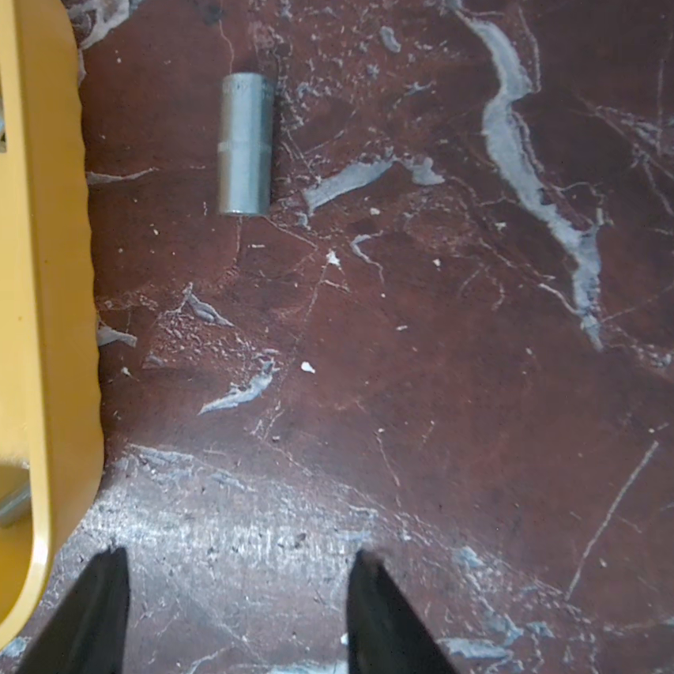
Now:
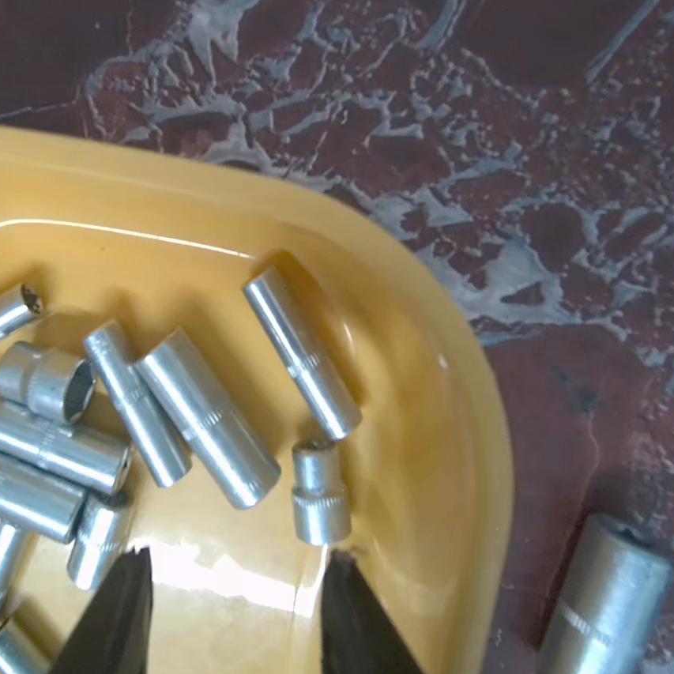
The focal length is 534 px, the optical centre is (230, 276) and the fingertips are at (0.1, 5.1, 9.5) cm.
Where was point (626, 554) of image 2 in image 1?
[236, 78]
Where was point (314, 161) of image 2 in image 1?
out of view
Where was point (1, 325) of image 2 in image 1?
out of view
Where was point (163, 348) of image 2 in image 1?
out of view
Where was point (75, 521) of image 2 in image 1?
out of view
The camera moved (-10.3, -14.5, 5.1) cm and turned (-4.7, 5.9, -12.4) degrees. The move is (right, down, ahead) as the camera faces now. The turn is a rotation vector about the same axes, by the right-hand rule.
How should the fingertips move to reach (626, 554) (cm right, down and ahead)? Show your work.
In image 1: (236, 78)
Lens distortion: small
Without the rotation = (236, 78) rotated by (4.7, -5.9, 12.4) degrees = (229, 27)
Shift in y = 27 - 554 = -527 px
Pixels from centre = 27 - 276 = -249 px
Depth = (focal length × move down - pixels from centre × move ahead) / shift = (534 × (-14.5) - (-249) × 5.1) / (-527) = (-7743 - (-1269.9)) / (-527) = -6473.1 / (-527) = 12.3 cm
Right of the camera ≈ 9.1 cm
Down from the camera ≈ 6.0 cm
From the fingertips = (right, down, depth) - fingertips = (9.1, 6.0, 12.3) - (0.1, 5.1, 9.5) = (9.0, 0.9, 2.8) cm
Between the fingers? no
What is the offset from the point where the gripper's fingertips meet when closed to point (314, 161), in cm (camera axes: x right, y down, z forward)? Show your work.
In image 1: out of view, so can't triangulate
Depth by eye ≈ 15.0 cm
Right of the camera ≈ 2.3 cm
Down from the camera ≈ -3.0 cm
From the fingertips = (right, down, depth) - fingertips = (2.3, -3.0, 15.0) - (0.1, 5.1, 9.5) = (2.2, -8.1, 5.5) cm
Between the fingers? no
